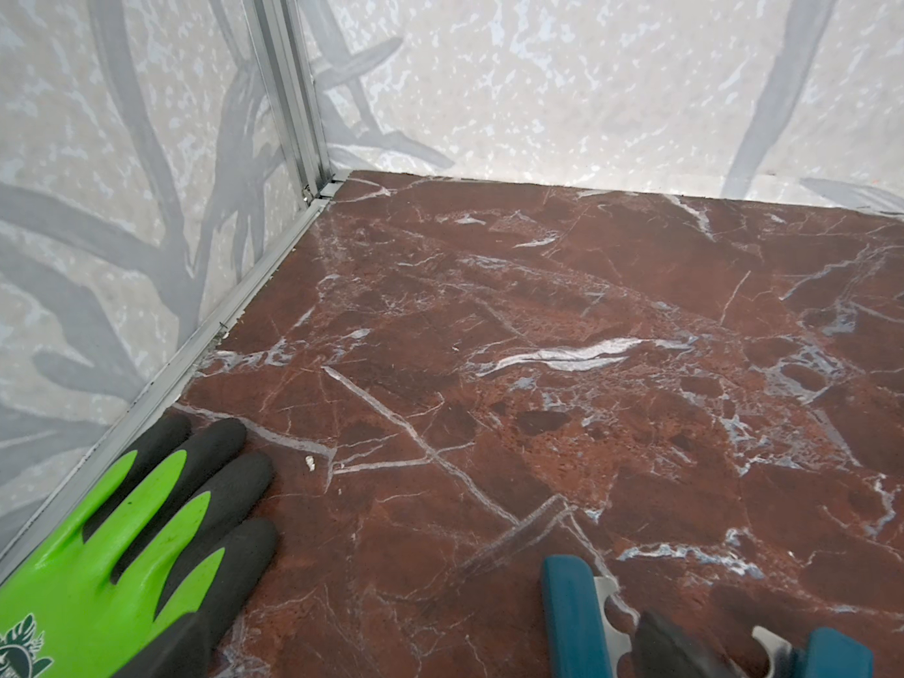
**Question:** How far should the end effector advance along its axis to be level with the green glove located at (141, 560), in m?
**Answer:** Roughly 0.066 metres.

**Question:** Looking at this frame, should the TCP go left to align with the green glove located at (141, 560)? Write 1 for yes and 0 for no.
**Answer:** 1

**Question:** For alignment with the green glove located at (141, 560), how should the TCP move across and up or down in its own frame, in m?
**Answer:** 0.112 metres left / 0.049 metres down.

